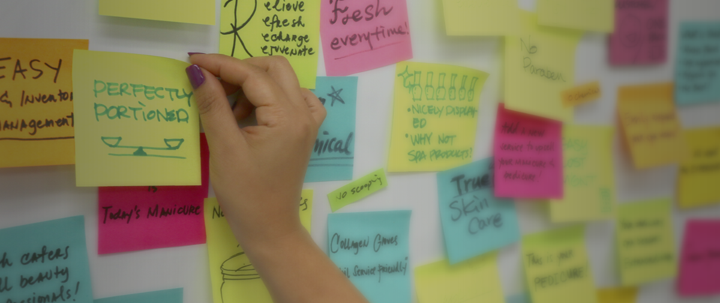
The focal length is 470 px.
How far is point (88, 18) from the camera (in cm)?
27.8
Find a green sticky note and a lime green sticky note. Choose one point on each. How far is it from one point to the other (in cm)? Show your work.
Green sticky note: at (357, 189), depth ≈ 35.0 cm
Lime green sticky note: at (586, 175), depth ≈ 42.3 cm
Offset across the image ≈ 20.4 cm
Depth offset = 42.3 - 35.0 = 7.3 cm
Total distance = sqrt(offset across the image^2 + depth offset^2) = sqrt(20.4^2 + 7.3^2) = 21.7 cm
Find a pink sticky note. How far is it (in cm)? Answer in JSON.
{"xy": [152, 213], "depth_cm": 30.4}
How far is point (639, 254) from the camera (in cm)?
46.4
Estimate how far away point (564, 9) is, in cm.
38.5
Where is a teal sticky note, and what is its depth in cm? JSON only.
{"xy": [474, 212], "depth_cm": 38.9}
